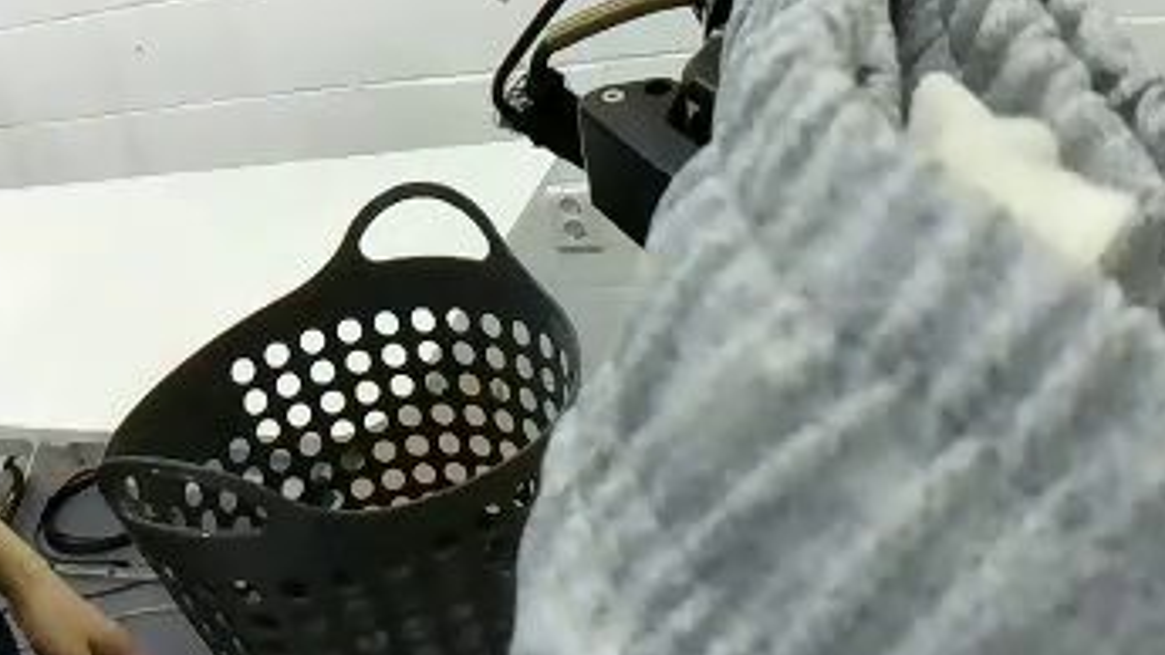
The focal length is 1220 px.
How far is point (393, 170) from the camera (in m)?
1.42
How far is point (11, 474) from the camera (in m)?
2.51
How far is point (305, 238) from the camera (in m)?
1.28
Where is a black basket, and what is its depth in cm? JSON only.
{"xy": [396, 369], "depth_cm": 70.9}
